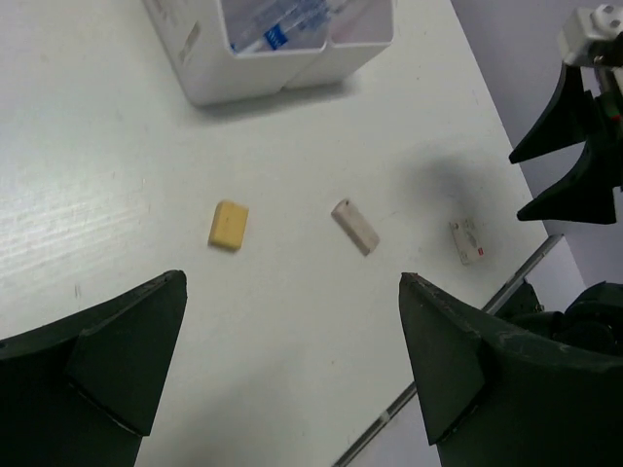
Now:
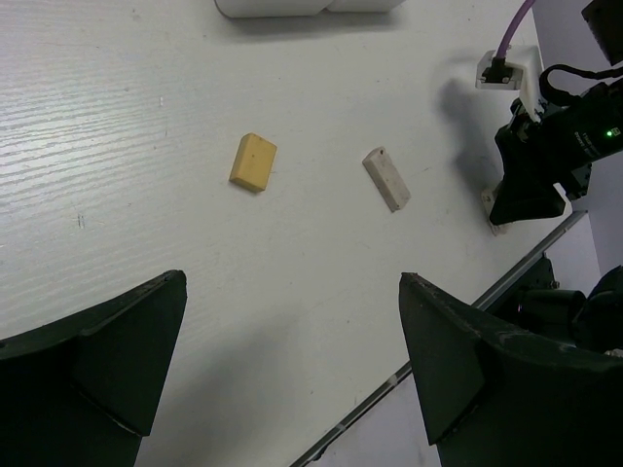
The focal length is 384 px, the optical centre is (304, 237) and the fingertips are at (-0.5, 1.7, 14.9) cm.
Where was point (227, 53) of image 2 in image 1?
[199, 136]
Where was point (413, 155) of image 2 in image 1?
[379, 202]
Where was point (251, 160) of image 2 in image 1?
[226, 223]
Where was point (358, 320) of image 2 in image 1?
[343, 361]
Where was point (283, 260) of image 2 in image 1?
[264, 309]
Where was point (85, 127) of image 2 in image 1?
[79, 211]
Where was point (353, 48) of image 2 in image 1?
[312, 116]
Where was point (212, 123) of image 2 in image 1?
[189, 195]
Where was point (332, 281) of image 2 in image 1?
[314, 325]
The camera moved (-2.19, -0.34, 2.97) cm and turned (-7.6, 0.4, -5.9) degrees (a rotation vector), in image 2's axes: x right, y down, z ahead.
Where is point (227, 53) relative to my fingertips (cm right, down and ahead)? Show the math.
Match in image 1: (199, 136)
Lens distortion: small
Corrected for the turn = (199, 136) rotated by (7.6, -0.4, 5.9) degrees = (205, 68)
Parallax in x = 205 - 227 = -22 px
Pixels from centre = 205 - 304 = -99 px
Depth = (focal length * move right - pixels from centre * move ahead) / parallax = (384 * (-2.19) - (-99) * 2.97) / (-22) = (-840.96 - (-294.03)) / (-22) = -546.93 / (-22) = 24.9 cm
Right of the camera = (x - centre x) * depth / focal length = (227 - 304) * 24.9 / 384 = -5.0 cm
Down from the camera = (y - centre y) * depth / focal length = (53 - 237) * 24.9 / 384 = -11.9 cm
Offset = (right, down, depth) - fingertips = (-5.0, -11.9, 24.9) - (-0.5, 1.7, 14.9) = (-4.5, -13.6, 10.0) cm
Would the fingertips close on that exact spot? no
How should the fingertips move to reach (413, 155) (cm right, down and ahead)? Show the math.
Match in image 1: (379, 202)
Lens distortion: small
Corrected for the turn = (379, 202) rotated by (7.6, -0.4, 5.9) degrees = (384, 158)
Parallax in x = 384 - 413 = -29 px
Pixels from centre = 384 - 304 = 80 px
Depth = (focal length * move right - pixels from centre * move ahead) / parallax = (384 * (-2.19) - 80 * 2.97) / (-29) = (-840.96 - 237.6) / (-29) = -1078.56 / (-29) = 37.2 cm
Right of the camera = (x - centre x) * depth / focal length = (413 - 304) * 37.2 / 384 = 10.6 cm
Down from the camera = (y - centre y) * depth / focal length = (155 - 237) * 37.2 / 384 = -7.9 cm
Offset = (right, down, depth) - fingertips = (10.6, -7.9, 37.2) - (-0.5, 1.7, 14.9) = (11.1, -9.6, 22.3) cm
Would the fingertips close on that exact spot? no
